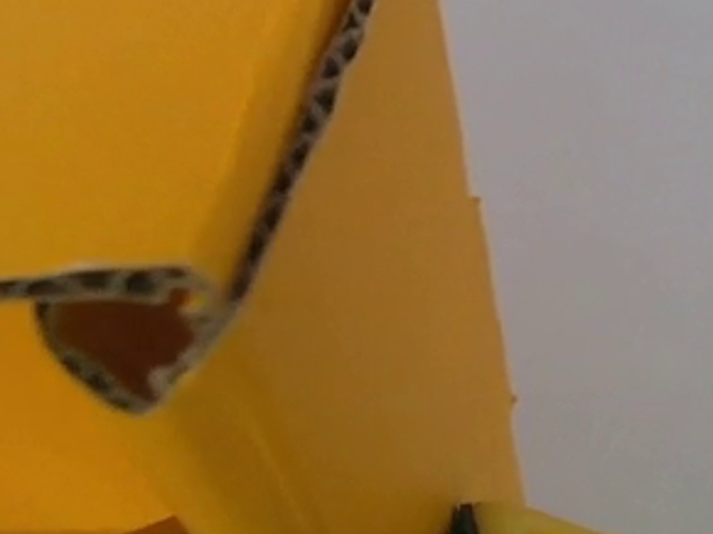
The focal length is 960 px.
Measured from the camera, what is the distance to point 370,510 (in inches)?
2.90

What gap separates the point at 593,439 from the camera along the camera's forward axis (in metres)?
0.251

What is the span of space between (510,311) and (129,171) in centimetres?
21.4

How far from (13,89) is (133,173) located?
19mm

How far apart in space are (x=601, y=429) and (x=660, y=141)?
0.086 metres

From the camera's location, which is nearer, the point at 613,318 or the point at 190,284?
the point at 190,284

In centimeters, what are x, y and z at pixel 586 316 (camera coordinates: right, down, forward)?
(6.3, 1.3, 26.3)

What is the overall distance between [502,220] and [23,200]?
22.3 centimetres

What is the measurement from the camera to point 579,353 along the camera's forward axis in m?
0.260

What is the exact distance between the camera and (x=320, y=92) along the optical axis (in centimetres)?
6.8

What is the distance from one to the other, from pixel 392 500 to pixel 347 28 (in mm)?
38

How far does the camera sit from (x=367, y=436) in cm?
7.3

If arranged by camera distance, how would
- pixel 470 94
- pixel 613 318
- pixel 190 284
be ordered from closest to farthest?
pixel 190 284
pixel 613 318
pixel 470 94

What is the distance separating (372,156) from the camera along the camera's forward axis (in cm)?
7.5

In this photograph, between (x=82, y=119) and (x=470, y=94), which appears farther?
(x=470, y=94)

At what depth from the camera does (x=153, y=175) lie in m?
0.062

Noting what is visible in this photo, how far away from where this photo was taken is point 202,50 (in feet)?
0.231

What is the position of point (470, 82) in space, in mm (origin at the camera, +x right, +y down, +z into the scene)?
(36, -58, 297)

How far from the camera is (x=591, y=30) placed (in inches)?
11.60

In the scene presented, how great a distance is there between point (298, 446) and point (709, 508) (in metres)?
0.206

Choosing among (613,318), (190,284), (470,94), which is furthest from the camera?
(470,94)

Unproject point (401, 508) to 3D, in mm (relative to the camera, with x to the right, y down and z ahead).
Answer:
(4, 20, 81)

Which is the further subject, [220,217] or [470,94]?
[470,94]
